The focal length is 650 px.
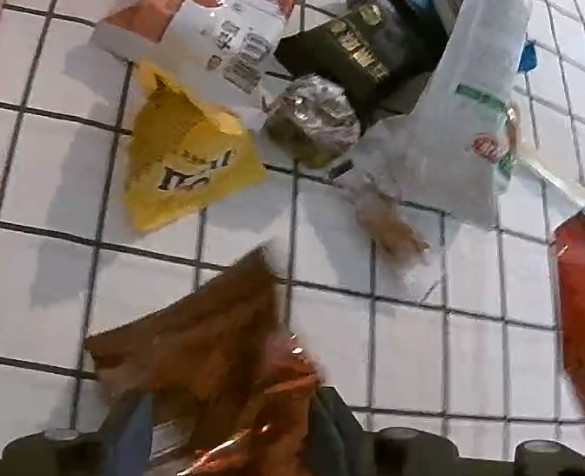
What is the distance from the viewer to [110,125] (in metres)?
0.24

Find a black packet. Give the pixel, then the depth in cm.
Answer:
(358, 41), 27.9 cm

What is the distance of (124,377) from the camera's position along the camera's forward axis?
0.20 meters

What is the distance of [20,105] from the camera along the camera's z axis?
0.23 m

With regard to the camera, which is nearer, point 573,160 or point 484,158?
point 484,158

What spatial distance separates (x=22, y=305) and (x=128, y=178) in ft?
0.19

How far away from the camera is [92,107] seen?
0.24 meters

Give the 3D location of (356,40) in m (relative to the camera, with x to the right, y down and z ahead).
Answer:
(0.029, -0.087, 0.279)

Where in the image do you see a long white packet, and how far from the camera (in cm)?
(463, 104), 25.6 cm

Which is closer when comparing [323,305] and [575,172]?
[323,305]

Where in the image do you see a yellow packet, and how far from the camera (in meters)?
(184, 167), 0.215 meters

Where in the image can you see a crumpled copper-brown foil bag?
(228, 410)

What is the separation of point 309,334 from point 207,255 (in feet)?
0.16

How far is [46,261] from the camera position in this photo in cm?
21.2

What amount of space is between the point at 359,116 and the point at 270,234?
6.5cm

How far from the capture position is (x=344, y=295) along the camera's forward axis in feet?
0.86

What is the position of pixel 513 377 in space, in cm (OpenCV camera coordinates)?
(10.5, 6.5, 29.0)

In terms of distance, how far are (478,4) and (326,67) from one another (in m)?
0.07

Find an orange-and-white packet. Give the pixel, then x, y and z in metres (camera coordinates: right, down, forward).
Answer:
[218, 1], at (-0.028, -0.094, 0.247)

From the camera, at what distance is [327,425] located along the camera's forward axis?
0.12 meters

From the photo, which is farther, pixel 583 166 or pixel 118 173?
pixel 583 166

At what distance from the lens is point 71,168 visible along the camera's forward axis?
22.7 cm
